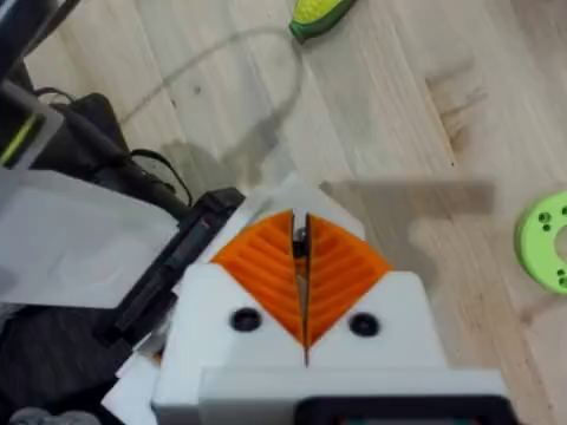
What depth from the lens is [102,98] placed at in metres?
0.429

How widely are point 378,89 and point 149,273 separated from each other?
0.271m

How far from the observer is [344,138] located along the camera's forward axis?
0.401 meters

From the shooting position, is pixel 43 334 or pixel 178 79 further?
pixel 43 334

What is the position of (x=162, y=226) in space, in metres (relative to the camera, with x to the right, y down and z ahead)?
(-0.063, 0.007, 0.229)

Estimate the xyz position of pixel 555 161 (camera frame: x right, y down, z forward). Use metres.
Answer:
(0.241, -0.046, 0.374)

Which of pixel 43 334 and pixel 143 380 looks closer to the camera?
pixel 143 380

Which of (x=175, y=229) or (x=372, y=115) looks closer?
(x=175, y=229)

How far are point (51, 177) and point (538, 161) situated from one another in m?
0.378

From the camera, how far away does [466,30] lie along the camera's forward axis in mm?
379

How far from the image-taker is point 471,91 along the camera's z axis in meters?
0.381

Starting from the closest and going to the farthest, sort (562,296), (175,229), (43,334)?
(175,229) < (562,296) < (43,334)

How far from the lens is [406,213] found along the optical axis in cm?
39.6

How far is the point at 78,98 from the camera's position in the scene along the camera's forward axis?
43.8 centimetres

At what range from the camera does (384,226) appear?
0.399 metres

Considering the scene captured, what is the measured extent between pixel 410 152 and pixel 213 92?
19.6cm

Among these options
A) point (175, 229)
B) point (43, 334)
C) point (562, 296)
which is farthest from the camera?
point (43, 334)

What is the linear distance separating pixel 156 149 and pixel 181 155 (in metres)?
0.026

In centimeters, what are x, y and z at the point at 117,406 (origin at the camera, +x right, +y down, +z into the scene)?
(-9.7, 11.4, 25.9)

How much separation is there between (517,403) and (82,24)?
55.2cm

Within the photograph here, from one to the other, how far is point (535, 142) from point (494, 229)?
8.5 centimetres

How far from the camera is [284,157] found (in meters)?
0.410

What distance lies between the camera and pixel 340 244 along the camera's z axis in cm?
16.7
